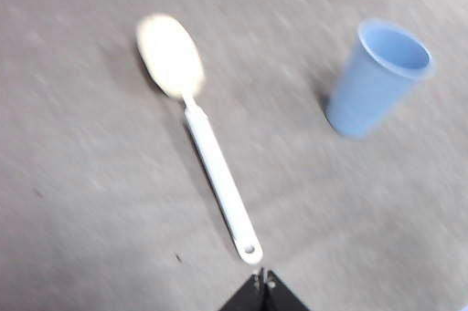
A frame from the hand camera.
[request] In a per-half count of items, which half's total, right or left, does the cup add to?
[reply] right
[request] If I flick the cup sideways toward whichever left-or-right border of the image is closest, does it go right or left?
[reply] right
